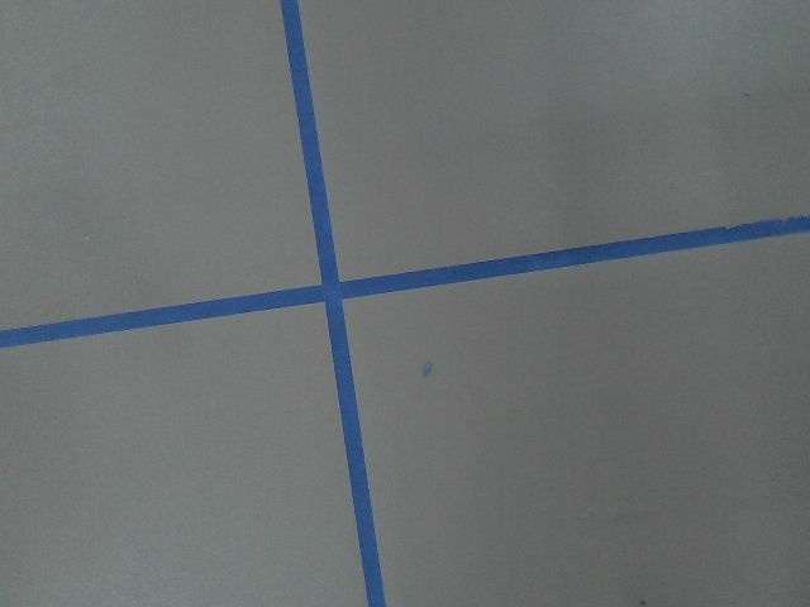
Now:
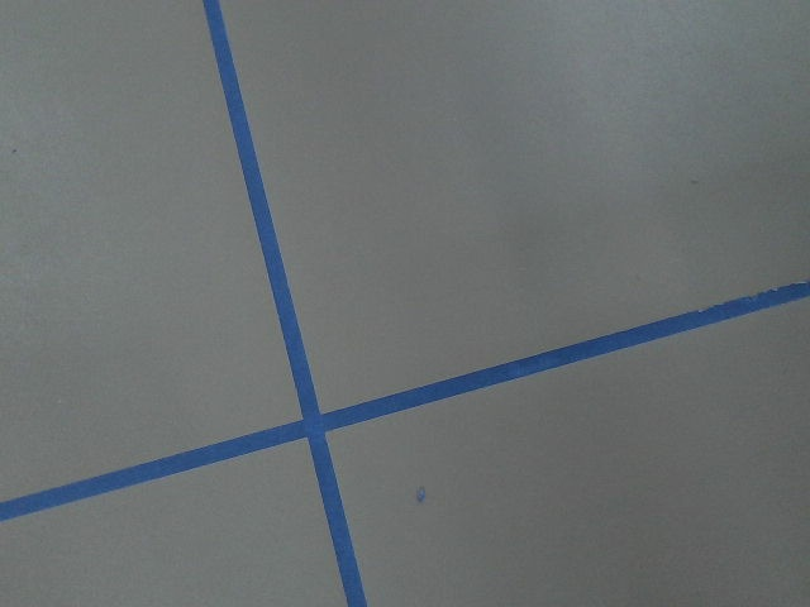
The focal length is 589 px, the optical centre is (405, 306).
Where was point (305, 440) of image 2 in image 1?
[322, 304]
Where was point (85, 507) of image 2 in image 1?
[107, 341]
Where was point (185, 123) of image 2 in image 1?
out of view
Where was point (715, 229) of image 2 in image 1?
[758, 147]
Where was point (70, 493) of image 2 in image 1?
[93, 326]
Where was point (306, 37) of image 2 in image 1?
out of view
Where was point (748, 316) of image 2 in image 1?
[773, 239]
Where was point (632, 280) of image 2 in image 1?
[665, 188]
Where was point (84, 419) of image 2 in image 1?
[109, 257]
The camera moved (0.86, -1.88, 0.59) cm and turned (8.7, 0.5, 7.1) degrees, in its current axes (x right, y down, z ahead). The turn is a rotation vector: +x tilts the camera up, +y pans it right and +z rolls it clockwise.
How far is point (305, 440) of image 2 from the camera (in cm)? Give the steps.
In image 1: (322, 304)
Lens distortion: small
Without the rotation = (322, 304) rotated by (-8.7, -0.5, -7.1) degrees = (322, 405)
Parallax in y = 405 - 440 = -35 px
Pixels from centre = 405 - 306 = 99 px
Depth = (focal length × move down - pixels from centre × move ahead) / parallax = (589 × (-1.88) - 99 × 0.59) / (-35) = (-1107.32 - 58.41) / (-35) = -1165.73 / (-35) = 33.3 cm
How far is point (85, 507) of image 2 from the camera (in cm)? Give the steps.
In image 1: (107, 341)
Lens distortion: small
Without the rotation = (107, 341) rotated by (-8.7, -0.5, -7.1) degrees = (105, 471)
Parallax in y = 471 - 507 = -36 px
Pixels from centre = 471 - 306 = 165 px
Depth = (focal length × move down - pixels from centre × move ahead) / parallax = (589 × (-1.88) - 165 × 0.59) / (-36) = (-1107.32 - 97.35) / (-36) = -1204.67 / (-36) = 33.5 cm
